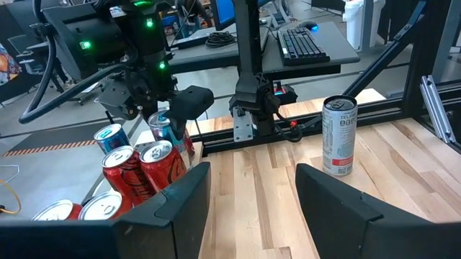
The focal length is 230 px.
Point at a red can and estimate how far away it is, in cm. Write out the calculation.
Location: (162, 162)
Edges: (145, 174), (178, 152)
Size in the image = sqrt((178 - 145)^2 + (174 - 152)^2) = 40 px
Physical size ≈ 6.1 cm
Depth = focal length * physical size / size in the image = 230 * 6.1 / 40 = 35.1 cm
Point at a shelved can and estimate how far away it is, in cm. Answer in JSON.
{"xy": [111, 137], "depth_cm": 43.1}
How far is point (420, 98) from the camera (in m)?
0.539
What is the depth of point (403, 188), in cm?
41.4
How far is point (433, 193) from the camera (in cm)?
39.3
